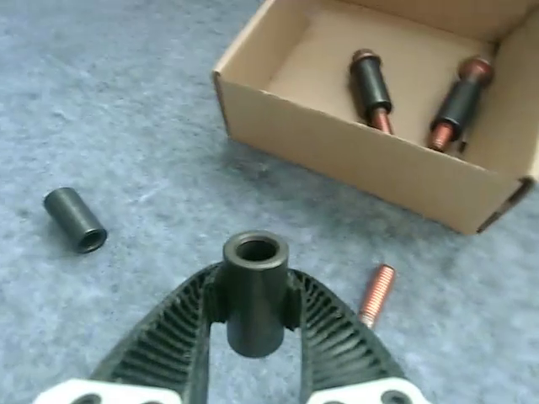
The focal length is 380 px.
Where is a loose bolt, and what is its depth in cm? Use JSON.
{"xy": [376, 295], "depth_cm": 17.7}
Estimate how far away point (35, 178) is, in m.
0.223
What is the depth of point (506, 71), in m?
0.227
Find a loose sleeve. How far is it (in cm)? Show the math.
Location: (77, 220)
Edges: (55, 189), (96, 249)
Apparent size = √((96 − 55)² + (249 − 189)²) = 73 px
Actual size ≈ 3.8 cm
Distance from the camera = focal length × actual size / apparent size = 380 × 3.8 / 73 = 19.8 cm
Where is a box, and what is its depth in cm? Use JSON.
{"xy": [337, 151], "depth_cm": 19.4}
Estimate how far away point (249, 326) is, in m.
0.111
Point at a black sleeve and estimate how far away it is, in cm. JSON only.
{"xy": [254, 290], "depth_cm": 10.3}
